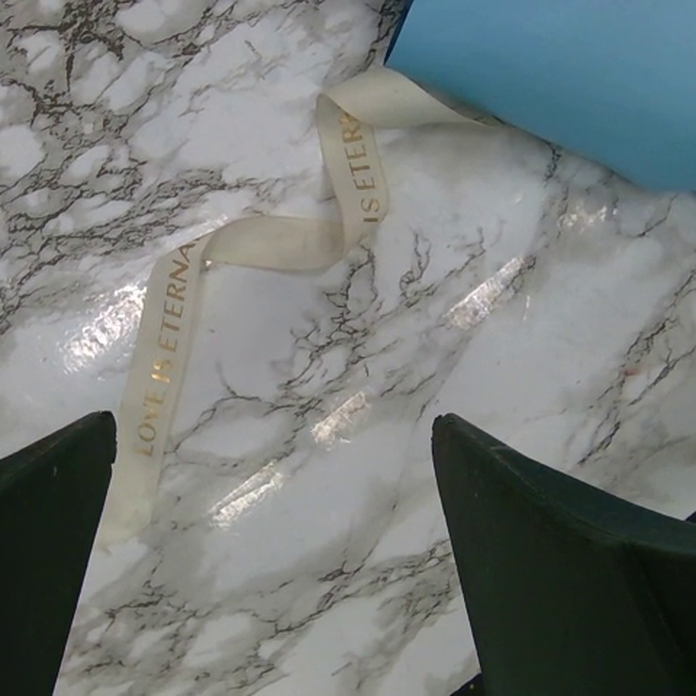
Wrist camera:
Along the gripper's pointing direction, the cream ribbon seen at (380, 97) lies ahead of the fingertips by 6.7 in.
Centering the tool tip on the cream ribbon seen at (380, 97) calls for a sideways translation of 1.8 in right.
